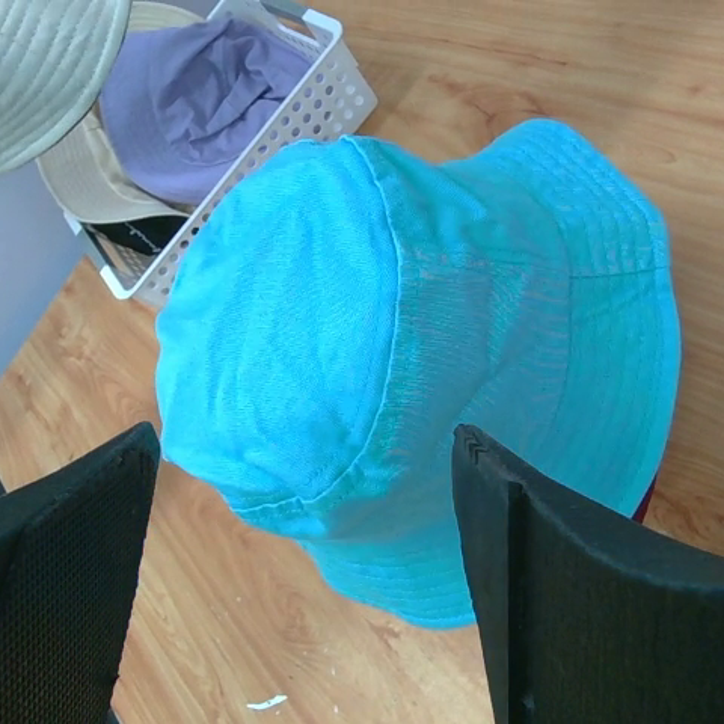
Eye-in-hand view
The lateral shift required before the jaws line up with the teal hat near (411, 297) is 3.0 cm to the right.
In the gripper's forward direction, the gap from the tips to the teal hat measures 6.3 cm.
